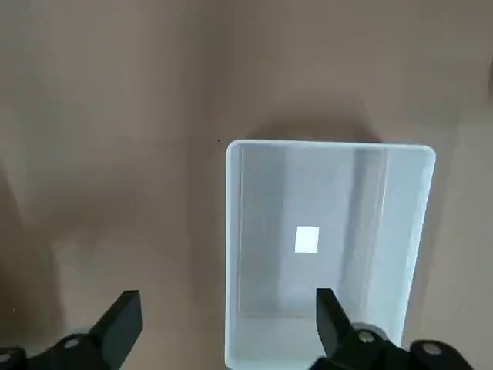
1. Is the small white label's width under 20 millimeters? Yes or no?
No
